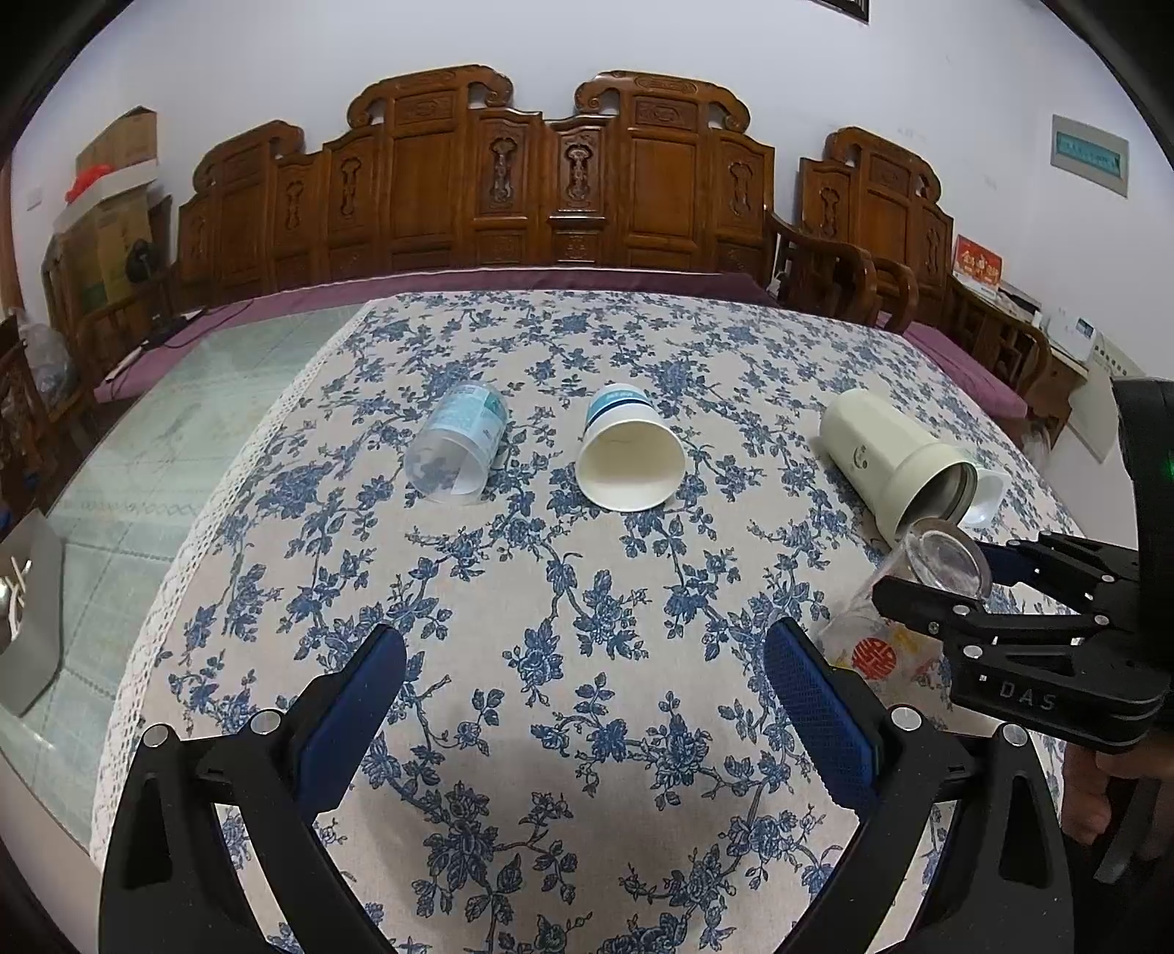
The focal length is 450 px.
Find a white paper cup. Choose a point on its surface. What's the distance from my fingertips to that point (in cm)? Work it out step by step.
Where the fingertips would meet: pixel (585, 616), depth: about 13.1 cm
White paper cup: pixel (629, 465), depth: about 29.4 cm
Forward = object depth - fingertip depth = 29.4 - 13.1 = 16.3 cm
Right of the fingertips: about 2.9 cm
Down from the fingertips: about -5.7 cm
Total distance = sqrt(forward^2 + right^2 + down^2) = sqrt(16.3^2 + 2.9^2 + (-5.7)^2) = 17.5 cm
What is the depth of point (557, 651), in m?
0.230
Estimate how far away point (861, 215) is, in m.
1.078
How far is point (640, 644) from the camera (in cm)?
23.5
